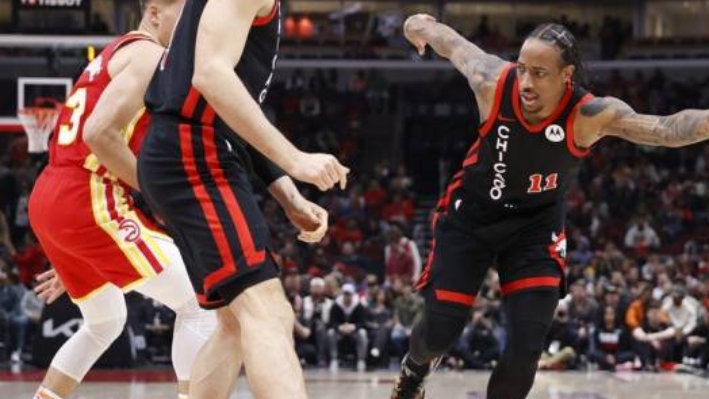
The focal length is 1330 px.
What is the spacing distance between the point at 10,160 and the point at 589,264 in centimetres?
1197

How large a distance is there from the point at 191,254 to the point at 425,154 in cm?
2707

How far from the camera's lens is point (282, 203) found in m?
4.59

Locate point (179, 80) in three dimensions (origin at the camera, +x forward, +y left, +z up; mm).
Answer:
(4351, 570, 388)

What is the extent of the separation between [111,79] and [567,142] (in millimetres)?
1904

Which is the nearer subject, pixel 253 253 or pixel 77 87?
pixel 253 253

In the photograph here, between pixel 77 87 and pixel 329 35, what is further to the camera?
pixel 329 35

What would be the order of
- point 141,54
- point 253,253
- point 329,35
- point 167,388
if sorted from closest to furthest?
point 253,253, point 141,54, point 167,388, point 329,35

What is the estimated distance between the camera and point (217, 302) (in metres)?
4.26

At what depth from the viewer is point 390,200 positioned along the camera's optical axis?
87.5ft

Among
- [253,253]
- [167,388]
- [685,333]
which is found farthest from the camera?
[685,333]

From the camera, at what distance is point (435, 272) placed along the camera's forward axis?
19.1 ft

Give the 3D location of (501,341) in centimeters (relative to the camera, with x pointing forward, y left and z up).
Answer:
(1810, -201, -195)

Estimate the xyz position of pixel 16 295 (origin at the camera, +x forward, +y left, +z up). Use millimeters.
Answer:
(18840, 4734, -1349)

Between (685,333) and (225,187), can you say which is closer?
(225,187)

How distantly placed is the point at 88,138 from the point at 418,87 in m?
27.5

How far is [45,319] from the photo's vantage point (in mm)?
15409

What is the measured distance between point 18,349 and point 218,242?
14.9 m

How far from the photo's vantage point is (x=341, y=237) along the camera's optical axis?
24128mm

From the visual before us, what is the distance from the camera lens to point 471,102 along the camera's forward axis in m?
31.1

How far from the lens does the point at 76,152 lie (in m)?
5.80

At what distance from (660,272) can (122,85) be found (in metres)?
16.3

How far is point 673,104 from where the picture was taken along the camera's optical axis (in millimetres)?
30605
